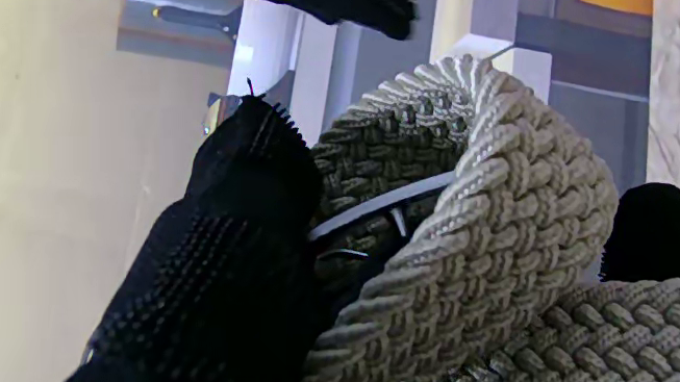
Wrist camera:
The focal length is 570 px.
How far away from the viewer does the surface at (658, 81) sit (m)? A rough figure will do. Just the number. 0.43
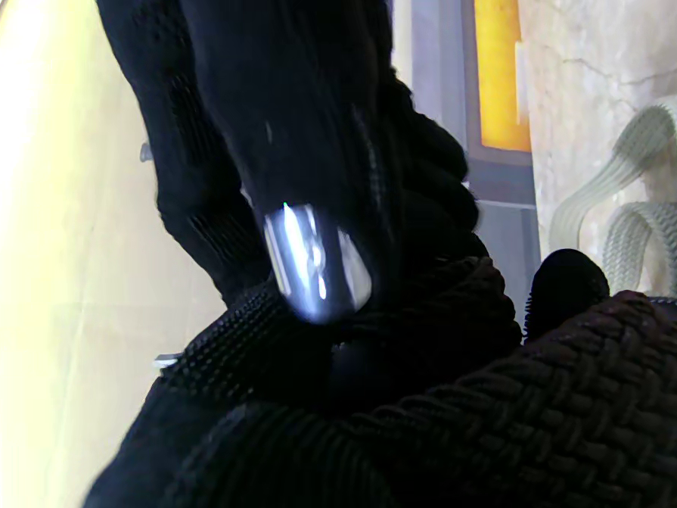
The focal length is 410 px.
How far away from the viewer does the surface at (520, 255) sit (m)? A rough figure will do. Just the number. 0.46
